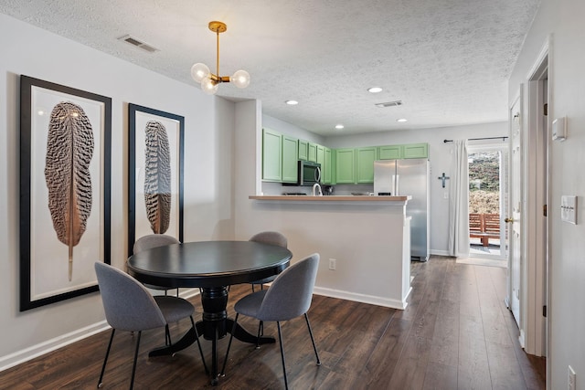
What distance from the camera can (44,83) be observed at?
2.34 metres

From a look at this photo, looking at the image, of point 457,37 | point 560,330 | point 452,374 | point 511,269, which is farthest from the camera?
point 511,269

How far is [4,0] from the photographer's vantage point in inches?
79.0

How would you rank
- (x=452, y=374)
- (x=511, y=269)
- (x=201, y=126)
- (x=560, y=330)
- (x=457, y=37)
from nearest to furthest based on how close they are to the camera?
(x=560, y=330) → (x=452, y=374) → (x=457, y=37) → (x=511, y=269) → (x=201, y=126)

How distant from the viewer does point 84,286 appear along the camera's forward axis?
2637mm

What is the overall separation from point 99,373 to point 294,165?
3720 mm

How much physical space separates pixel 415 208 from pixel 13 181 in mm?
5283

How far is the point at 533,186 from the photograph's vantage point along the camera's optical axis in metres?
2.26

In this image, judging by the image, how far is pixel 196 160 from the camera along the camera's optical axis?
3.67 m

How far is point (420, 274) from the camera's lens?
4.52 metres

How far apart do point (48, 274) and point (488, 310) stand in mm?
3865

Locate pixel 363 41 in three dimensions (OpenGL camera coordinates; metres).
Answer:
(0.56, 1.21, -2.51)

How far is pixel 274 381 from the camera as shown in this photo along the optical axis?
1955 millimetres

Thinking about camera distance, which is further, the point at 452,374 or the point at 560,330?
the point at 452,374

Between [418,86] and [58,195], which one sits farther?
[418,86]

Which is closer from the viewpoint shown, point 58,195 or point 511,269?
point 58,195

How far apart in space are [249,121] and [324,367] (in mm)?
3014

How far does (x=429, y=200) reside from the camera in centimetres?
581

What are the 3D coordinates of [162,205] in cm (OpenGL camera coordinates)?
(-133, -10, -326)

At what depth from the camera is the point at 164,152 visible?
10.8 ft

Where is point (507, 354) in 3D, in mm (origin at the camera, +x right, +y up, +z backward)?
(1539, -1144, -2283)

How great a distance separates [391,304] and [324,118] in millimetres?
3056

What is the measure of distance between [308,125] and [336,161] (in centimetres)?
114
